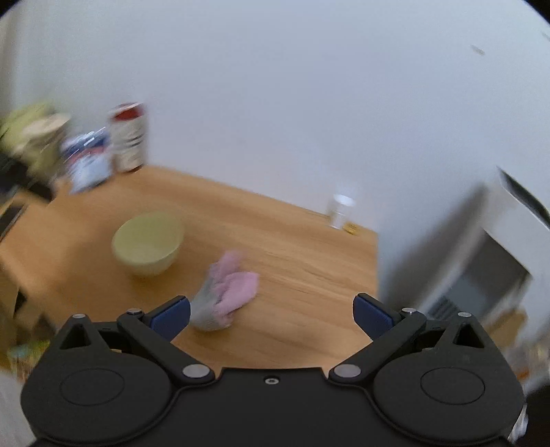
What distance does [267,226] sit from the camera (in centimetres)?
52.6

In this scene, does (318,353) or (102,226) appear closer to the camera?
(318,353)

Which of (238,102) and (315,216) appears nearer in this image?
(238,102)

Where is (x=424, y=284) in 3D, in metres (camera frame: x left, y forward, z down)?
(-0.374, 0.562, 0.110)

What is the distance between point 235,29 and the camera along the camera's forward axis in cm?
36.6

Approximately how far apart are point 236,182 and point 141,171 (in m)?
0.271

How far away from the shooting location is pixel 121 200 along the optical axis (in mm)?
508

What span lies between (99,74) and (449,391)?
84.4 centimetres

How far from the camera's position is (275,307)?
388 millimetres

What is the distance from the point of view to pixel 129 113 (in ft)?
1.646

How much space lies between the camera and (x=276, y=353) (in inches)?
13.09

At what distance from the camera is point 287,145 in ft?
1.599

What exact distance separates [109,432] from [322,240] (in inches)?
19.96

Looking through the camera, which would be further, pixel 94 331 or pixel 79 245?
pixel 79 245

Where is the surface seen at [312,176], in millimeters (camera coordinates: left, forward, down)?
(-78, 510, -130)

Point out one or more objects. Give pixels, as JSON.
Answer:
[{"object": "white heater", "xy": [512, 230]}]

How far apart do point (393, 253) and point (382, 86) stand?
36.2cm

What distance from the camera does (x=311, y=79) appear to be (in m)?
0.393
